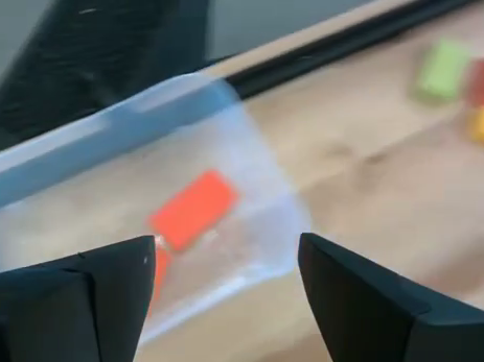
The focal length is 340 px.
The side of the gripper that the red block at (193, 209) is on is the left.
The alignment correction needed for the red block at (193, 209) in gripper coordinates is 13 mm to the left and 40 mm down.
